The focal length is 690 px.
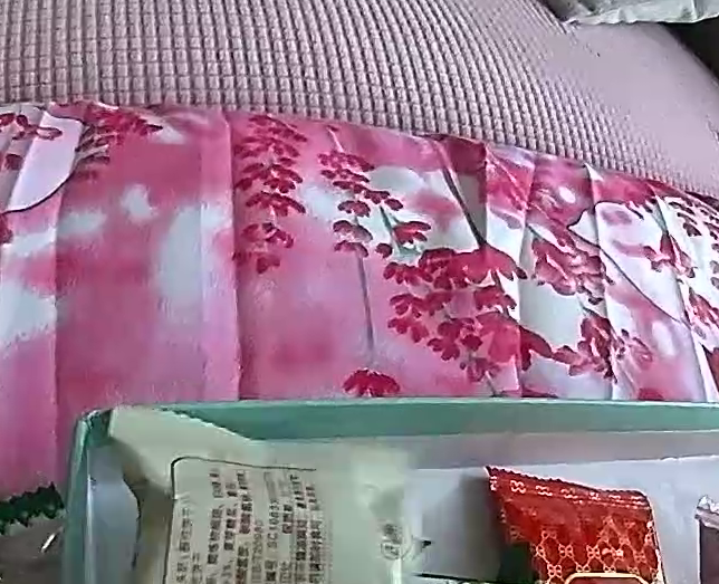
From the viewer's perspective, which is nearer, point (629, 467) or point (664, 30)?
point (629, 467)

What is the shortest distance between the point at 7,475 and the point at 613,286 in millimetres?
240

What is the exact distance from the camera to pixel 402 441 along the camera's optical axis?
0.17 meters

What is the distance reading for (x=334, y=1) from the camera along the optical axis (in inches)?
13.65

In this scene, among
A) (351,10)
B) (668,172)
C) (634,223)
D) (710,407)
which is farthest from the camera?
(668,172)

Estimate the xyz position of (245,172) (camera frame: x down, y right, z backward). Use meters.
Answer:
(-0.044, -0.040, -0.243)

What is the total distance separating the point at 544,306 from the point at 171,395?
0.14 m

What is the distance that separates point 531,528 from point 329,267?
0.10m

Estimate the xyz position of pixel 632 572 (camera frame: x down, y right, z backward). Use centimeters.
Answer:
(7.6, 8.2, -17.6)

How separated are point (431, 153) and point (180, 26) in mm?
129

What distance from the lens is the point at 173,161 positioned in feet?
0.78

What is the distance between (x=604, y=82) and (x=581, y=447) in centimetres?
29.1

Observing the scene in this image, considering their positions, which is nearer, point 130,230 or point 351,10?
point 130,230

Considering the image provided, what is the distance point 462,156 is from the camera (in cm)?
30.5

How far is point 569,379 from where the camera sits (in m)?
0.23

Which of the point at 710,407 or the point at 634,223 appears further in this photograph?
the point at 634,223

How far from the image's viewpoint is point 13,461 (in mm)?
148

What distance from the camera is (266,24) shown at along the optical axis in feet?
1.05

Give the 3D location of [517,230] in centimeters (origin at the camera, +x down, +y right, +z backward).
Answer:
(-2.7, 6.4, -27.6)

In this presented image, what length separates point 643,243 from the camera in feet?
1.02

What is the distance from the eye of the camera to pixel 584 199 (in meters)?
0.31

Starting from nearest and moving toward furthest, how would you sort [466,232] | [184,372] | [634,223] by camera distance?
[184,372], [466,232], [634,223]

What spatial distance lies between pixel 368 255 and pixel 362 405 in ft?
0.29
